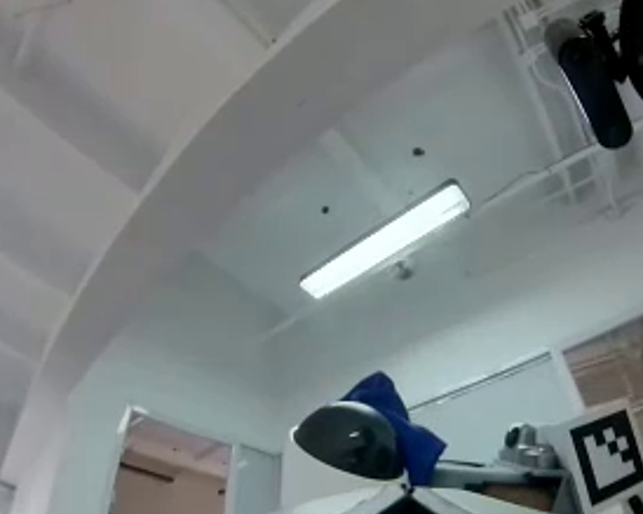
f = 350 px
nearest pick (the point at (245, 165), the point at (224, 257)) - The point at (245, 165).
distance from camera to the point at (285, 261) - 3.09 m.
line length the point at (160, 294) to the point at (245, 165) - 2.29 m.
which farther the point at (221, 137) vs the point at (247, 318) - The point at (247, 318).
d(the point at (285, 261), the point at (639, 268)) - 2.75 m.
